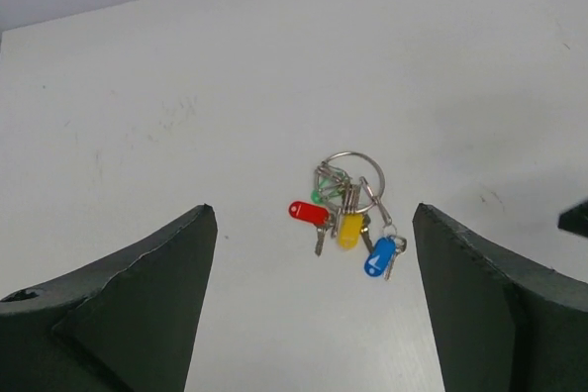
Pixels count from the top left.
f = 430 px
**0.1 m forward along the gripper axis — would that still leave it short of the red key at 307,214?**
Yes

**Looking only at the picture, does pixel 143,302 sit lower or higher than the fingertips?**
Lower

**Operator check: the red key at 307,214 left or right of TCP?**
Left

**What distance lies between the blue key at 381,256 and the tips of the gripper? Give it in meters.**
0.347 m

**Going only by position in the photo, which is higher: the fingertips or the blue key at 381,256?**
The fingertips

